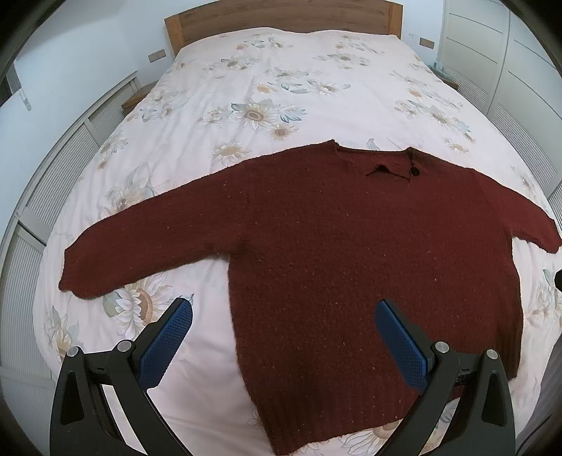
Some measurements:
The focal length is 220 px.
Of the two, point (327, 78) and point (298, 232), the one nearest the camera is point (298, 232).
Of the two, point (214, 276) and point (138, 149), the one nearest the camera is point (214, 276).
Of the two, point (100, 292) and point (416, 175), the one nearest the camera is point (100, 292).
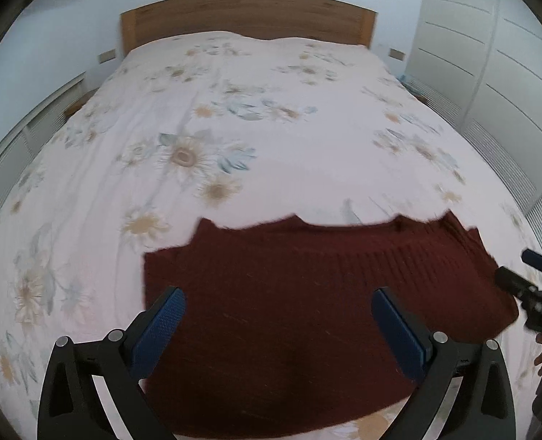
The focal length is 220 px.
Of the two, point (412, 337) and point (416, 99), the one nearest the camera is point (412, 337).
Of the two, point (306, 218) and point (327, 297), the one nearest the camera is point (327, 297).
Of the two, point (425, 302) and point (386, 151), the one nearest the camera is point (425, 302).
